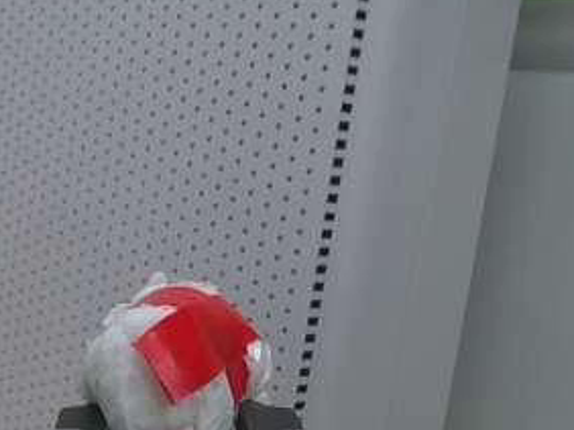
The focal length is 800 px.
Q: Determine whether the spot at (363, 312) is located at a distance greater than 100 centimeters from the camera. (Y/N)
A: N
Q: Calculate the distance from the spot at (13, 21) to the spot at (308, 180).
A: 40.5 centimeters
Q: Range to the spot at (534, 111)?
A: 102.3 centimeters
